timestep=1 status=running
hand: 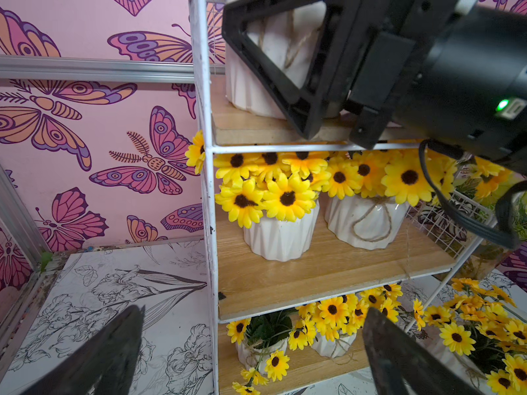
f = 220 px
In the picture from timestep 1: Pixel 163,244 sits 60 centimetres from the camera.
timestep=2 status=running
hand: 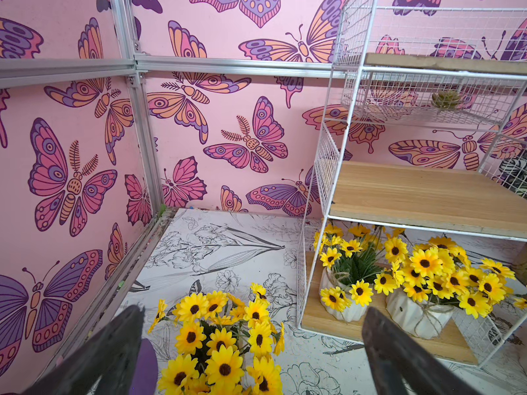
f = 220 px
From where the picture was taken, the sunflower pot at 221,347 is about 26 centimetres away.
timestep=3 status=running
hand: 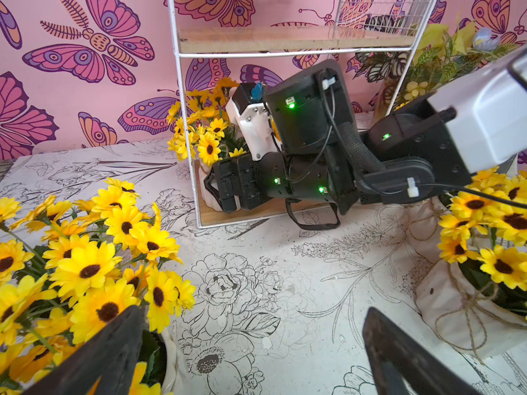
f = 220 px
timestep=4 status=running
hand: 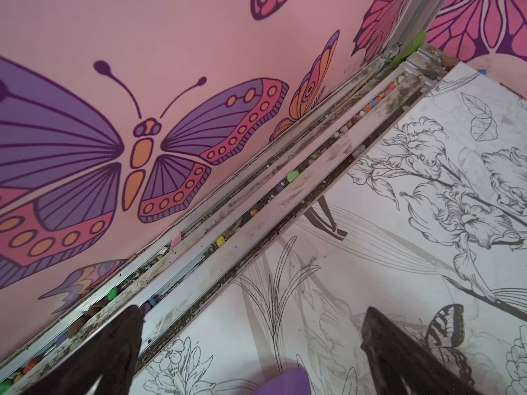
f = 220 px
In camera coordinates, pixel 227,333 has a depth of 17 centimetres.
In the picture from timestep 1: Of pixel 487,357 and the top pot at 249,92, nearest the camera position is the top pot at 249,92.
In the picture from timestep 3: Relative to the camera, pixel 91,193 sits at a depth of 41 centimetres.
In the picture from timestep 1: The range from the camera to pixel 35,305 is 45 centimetres.
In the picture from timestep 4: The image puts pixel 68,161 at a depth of 11 centimetres.
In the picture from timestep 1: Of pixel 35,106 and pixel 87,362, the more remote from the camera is pixel 35,106.
